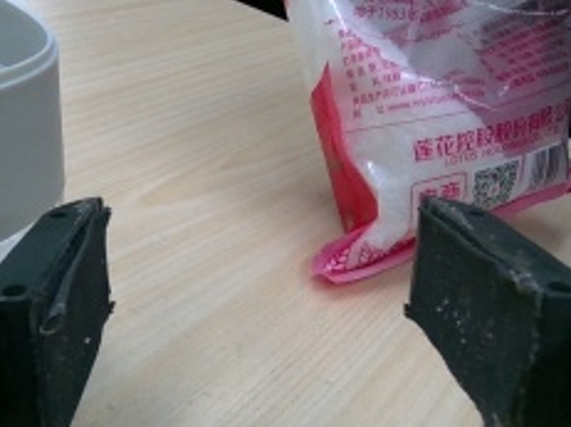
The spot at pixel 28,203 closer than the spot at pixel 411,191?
yep
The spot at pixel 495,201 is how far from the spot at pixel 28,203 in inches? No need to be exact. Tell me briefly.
~8 in
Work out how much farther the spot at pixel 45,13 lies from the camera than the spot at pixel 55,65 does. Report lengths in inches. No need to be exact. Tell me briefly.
Close to 11 in.
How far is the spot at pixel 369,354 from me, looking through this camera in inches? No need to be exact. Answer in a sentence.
I'd estimate 8 in.
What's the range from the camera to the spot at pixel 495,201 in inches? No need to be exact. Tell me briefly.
Estimated at 9 in.
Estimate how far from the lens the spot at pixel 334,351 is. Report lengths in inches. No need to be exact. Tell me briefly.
About 8 in.
